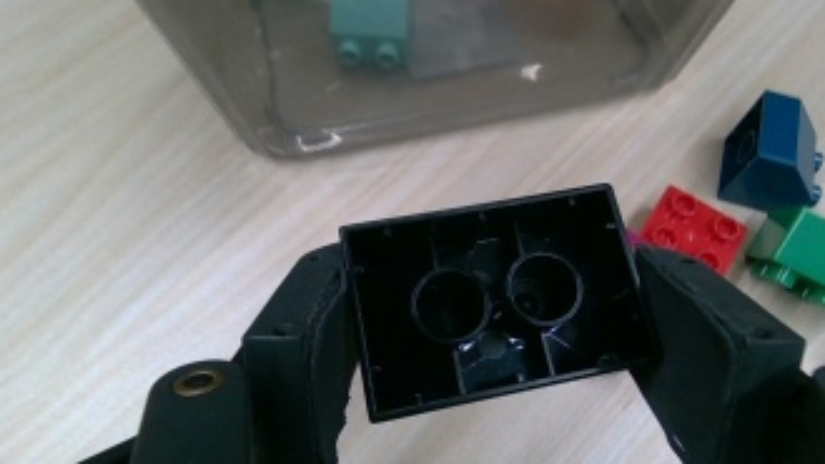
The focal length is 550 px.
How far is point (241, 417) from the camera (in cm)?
6.3
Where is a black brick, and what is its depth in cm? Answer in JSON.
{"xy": [495, 302], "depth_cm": 10.0}
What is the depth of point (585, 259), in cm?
10.6
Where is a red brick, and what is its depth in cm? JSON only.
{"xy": [693, 226], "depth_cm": 19.4}
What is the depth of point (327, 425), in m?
0.079
